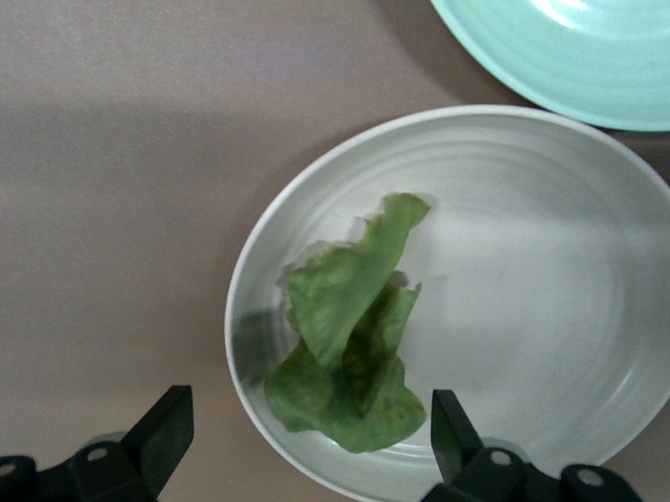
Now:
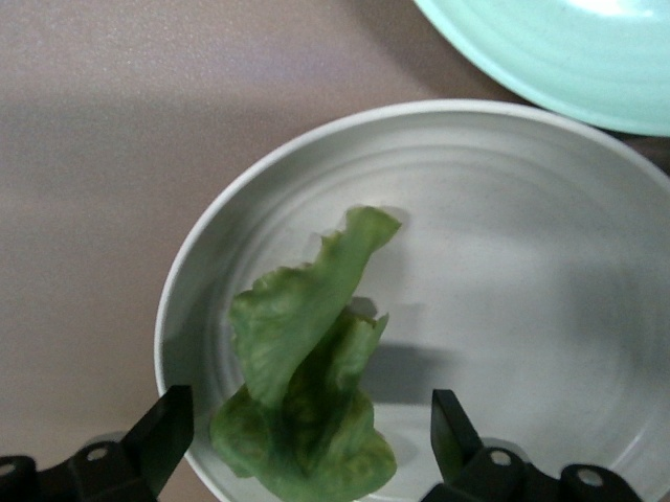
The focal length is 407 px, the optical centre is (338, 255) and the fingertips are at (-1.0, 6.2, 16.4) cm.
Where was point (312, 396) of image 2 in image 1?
[360, 352]
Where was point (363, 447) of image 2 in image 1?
[398, 399]
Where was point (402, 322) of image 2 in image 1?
[431, 290]
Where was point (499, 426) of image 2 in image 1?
[511, 379]
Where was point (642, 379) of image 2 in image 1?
[628, 333]
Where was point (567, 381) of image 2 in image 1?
[567, 337]
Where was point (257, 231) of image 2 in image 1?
[307, 218]
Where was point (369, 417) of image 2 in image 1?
[401, 375]
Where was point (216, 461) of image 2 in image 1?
[271, 417]
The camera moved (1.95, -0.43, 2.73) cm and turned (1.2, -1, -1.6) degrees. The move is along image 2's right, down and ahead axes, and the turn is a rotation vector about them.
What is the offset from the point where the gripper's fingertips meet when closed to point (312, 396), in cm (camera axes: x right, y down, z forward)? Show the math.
Same point in image 1: (360, 352)
Lens distortion: small
Corrected for the turn = (360, 352) rotated by (-1.2, 1, 1.6) degrees = (364, 362)
Disparity in x = 364 − 312 = 52 px
Pixels from centre = 364 − 338 = 26 px
Depth = (focal length × move right − pixels from centre × move ahead) ÷ disparity = (407 × 1.95 − 26 × 2.73) ÷ 52 = (793.65 − 70.98) ÷ 52 = 722.67 ÷ 52 = 13.9 cm
Right of the camera = (x − centre x) × depth ÷ focal length = (312 − 338) × 13.9 ÷ 407 = -0.9 cm
Down from the camera = (y − centre y) × depth ÷ focal length = (396 − 255) × 13.9 ÷ 407 = 4.8 cm
From the fingertips = (right, down, depth) − fingertips = (-0.9, 4.8, 13.9) − (-1.0, 6.2, 16.4) = (0.1, -1.4, -2.5) cm
Is that point where the fingertips would close? maybe
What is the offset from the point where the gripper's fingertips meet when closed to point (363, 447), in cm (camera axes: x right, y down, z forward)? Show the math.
Same point in image 1: (398, 399)
Lens distortion: small
Corrected for the turn = (398, 399) rotated by (-1.2, 1, 1.6) degrees = (402, 411)
Disparity in x = 402 − 363 = 39 px
Pixels from centre = 402 − 338 = 64 px
Depth = (focal length × move right − pixels from centre × move ahead) ÷ disparity = (407 × 1.95 − 64 × 2.73) ÷ 39 = (793.65 − 174.72) ÷ 39 = 618.93 ÷ 39 = 15.9 cm
Right of the camera = (x − centre x) × depth ÷ focal length = (363 − 338) × 15.9 ÷ 407 = 1.0 cm
Down from the camera = (y − centre y) × depth ÷ focal length = (447 − 255) × 15.9 ÷ 407 = 7.5 cm
From the fingertips = (right, down, depth) − fingertips = (1.0, 7.5, 15.9) − (-1.0, 6.2, 16.4) = (2.0, 1.3, -0.5) cm
Is that point where the fingertips would close? maybe
